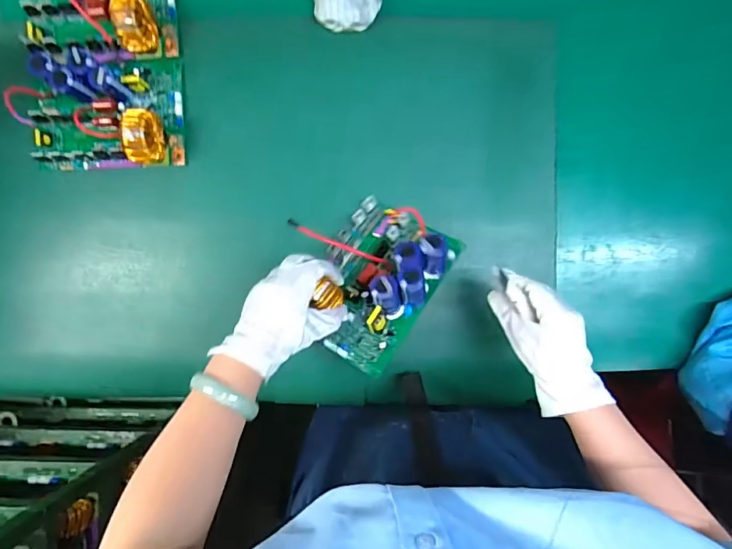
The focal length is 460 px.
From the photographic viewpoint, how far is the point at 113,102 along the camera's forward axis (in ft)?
1.936

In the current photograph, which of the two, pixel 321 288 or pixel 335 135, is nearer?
pixel 321 288

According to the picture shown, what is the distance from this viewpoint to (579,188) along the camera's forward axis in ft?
1.988

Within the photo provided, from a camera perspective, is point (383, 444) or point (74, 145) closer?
point (383, 444)

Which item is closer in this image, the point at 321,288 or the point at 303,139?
the point at 321,288

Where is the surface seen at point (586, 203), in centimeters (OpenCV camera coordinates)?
(29.1, -9.4, 60.7)

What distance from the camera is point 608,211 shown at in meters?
0.610

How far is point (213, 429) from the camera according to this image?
404mm

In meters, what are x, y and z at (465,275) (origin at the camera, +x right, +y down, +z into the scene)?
(0.146, 0.002, 0.673)

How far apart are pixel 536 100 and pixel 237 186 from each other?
41.3 centimetres

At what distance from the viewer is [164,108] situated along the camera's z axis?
0.613 metres

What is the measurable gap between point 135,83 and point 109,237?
20.4cm

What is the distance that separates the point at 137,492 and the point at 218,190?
1.266ft

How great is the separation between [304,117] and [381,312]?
11.52 inches

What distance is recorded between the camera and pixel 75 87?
0.571 meters

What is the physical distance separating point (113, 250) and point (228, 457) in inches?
13.94

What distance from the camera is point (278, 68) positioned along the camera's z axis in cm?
61.4

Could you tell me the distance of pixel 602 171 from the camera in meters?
0.608

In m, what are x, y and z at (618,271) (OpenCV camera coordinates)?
(0.332, -0.004, 0.604)

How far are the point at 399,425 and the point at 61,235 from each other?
51.1cm

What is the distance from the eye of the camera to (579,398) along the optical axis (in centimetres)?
43.2
